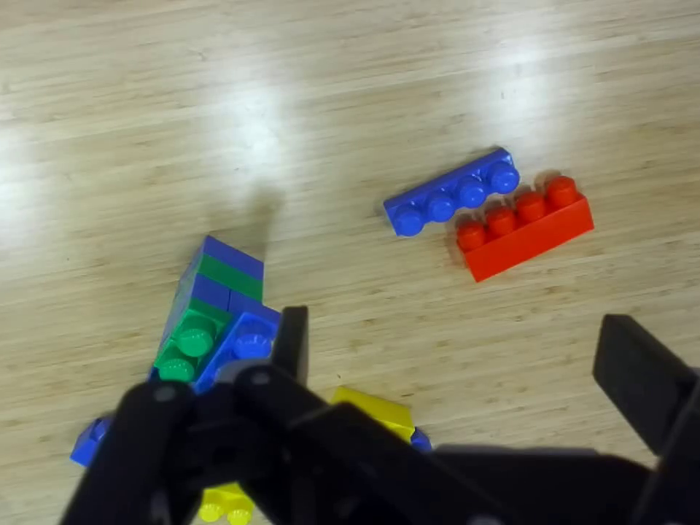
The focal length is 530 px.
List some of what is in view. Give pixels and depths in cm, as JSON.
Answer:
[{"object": "long blue four-stud plastic brick", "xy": [251, 341], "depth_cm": 37.5}, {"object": "short green plastic brick", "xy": [189, 349], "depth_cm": 39.8}, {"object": "light wooden table", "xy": [448, 305], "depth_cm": 59.1}]

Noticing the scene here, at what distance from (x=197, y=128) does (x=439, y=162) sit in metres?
0.222

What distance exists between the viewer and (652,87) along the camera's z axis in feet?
1.621

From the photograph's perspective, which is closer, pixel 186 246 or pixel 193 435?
pixel 193 435

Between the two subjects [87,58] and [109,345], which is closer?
[87,58]

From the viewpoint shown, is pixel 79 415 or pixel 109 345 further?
pixel 79 415

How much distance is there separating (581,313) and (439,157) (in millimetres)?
266

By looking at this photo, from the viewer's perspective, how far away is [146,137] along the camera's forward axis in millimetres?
469

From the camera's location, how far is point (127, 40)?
431mm

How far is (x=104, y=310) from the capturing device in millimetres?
546

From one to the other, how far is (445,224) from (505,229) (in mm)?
59

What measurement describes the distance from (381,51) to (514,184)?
167 mm

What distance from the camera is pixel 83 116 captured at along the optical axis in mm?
456

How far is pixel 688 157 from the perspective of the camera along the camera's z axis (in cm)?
53.2

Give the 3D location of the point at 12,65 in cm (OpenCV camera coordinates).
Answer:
(-26.8, -15.6, 43.2)

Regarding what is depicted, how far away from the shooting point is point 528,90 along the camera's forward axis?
0.484 m

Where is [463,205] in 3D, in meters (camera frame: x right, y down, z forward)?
(0.105, -0.053, 0.495)

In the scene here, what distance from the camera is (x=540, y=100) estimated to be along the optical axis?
489mm
